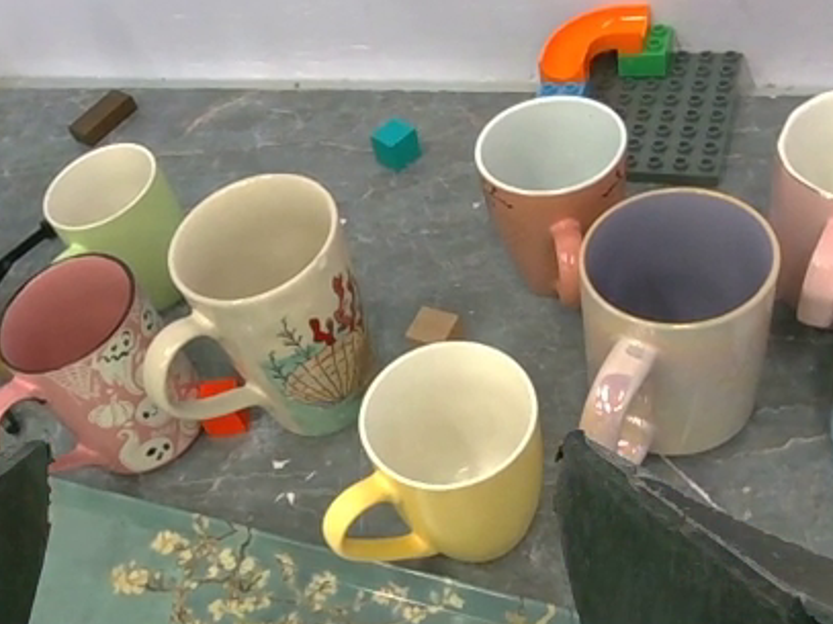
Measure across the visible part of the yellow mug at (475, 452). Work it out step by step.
Real size ≈ 8.0 cm
Edge pixels: (365, 452), (543, 452)
Apparent size = 543 - 365 = 178 px
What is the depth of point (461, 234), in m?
0.61
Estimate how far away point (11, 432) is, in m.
0.61
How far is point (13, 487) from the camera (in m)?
0.13
